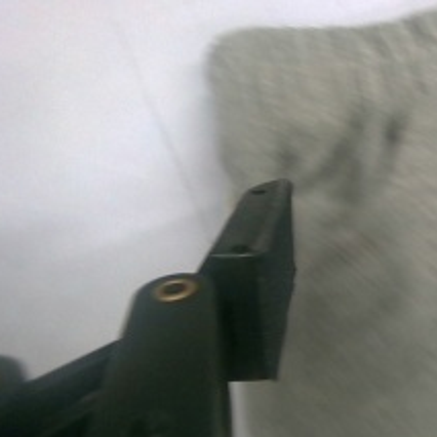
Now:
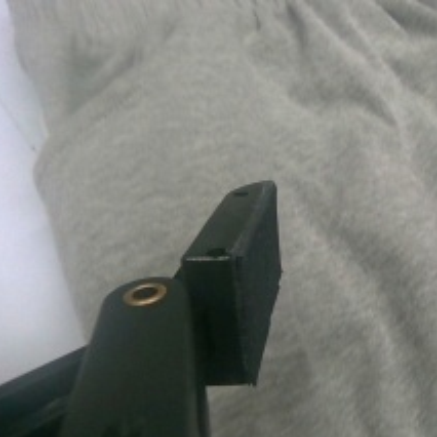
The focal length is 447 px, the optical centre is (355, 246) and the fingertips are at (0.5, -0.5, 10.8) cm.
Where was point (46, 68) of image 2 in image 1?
[246, 159]
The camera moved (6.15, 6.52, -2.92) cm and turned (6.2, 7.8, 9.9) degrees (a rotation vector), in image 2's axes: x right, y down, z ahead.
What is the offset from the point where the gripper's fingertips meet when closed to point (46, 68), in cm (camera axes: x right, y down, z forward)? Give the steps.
Match in image 1: (246, 159)
Lens distortion: small
With the camera's turn undone = (246, 159) rotated by (-6.2, -7.8, -9.9) degrees = (171, 231)
Shift in y = 231 - 68 = 163 px
Pixels from centre = 231 - 246 = -15 px
Depth = (focal length * move down - pixels from centre * move ahead) / shift = (447 * 6.52 - (-15) * (-2.92)) / 163 = (2914.44 - 43.8) / 163 = 2870.64 / 163 = 17.6 cm
Right of the camera: about -12.3 cm
Down from the camera: about -7.1 cm
From the fingertips = (right, down, depth) - fingertips = (-12.3, -7.1, 17.6) - (0.5, -0.5, 10.8) = (-12.8, -6.6, 6.8) cm
Between the fingers? no
